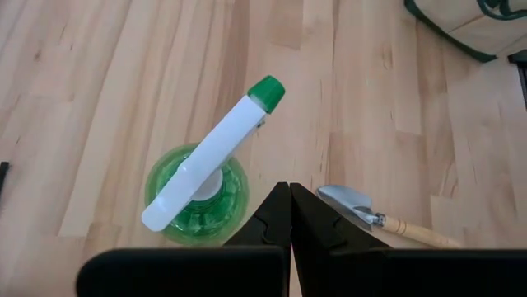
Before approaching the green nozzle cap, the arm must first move 0.4 inches to the left and 1.5 inches up.
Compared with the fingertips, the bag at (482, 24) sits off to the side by 11.0 inches to the right.
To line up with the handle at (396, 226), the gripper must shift right.
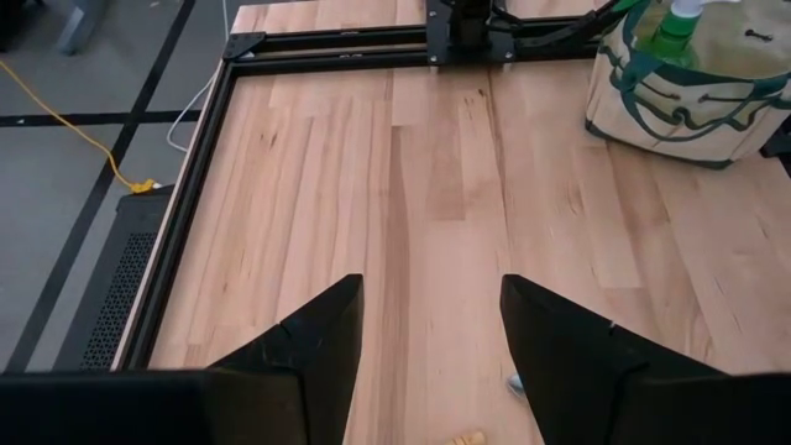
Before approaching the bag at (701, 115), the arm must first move 11.5 inches to the right and 1.0 inches up.
